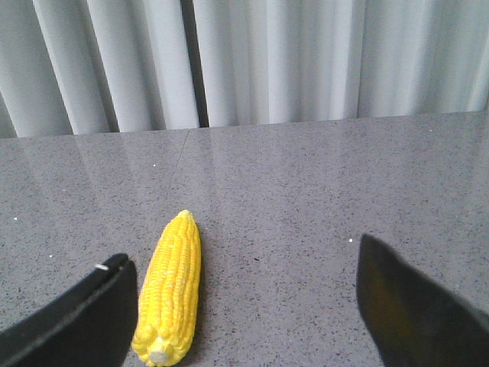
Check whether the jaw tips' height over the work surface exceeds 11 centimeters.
yep

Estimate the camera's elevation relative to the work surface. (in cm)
28.2 centimeters

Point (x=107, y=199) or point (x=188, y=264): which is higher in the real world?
point (x=188, y=264)

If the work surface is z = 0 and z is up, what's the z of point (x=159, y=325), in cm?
4.4 centimeters

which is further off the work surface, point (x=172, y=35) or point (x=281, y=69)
point (x=172, y=35)

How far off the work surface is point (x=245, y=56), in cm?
11.7 centimeters

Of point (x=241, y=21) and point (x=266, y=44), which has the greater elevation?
point (x=241, y=21)

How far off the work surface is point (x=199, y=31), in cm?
16.3 centimeters

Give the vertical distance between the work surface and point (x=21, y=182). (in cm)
0.0 centimeters

